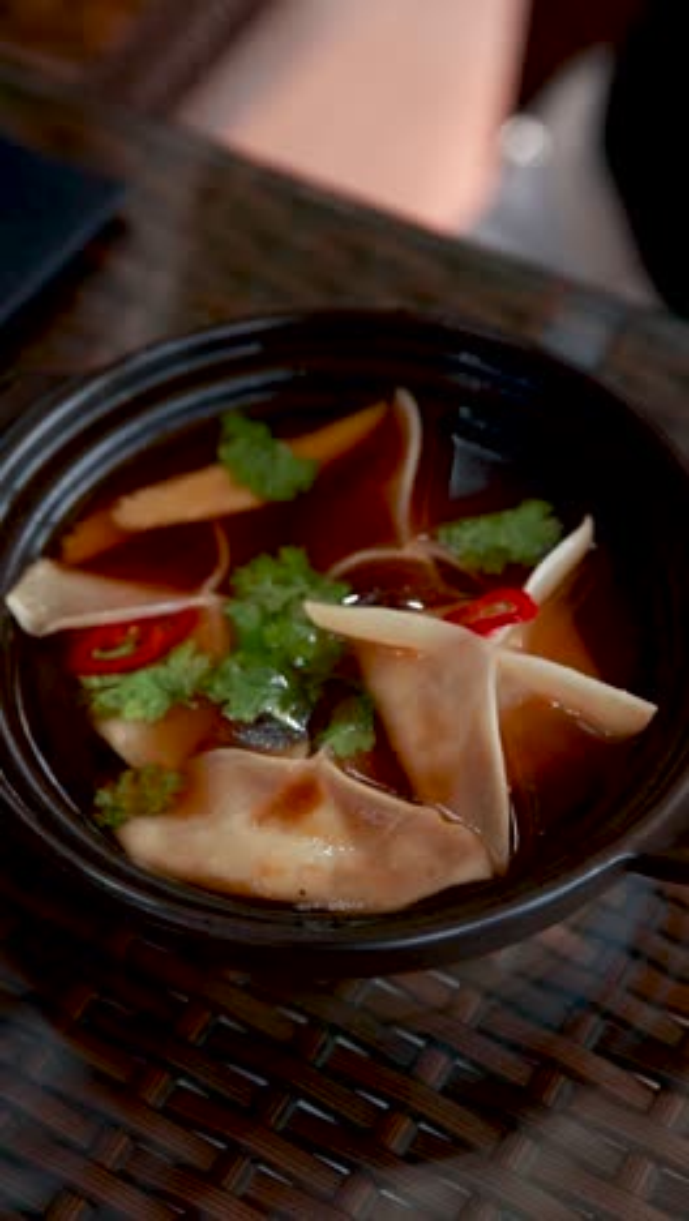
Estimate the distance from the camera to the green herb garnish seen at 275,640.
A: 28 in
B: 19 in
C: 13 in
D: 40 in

B

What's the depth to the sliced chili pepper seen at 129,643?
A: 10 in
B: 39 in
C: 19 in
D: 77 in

C

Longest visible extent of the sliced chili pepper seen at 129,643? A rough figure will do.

1 in

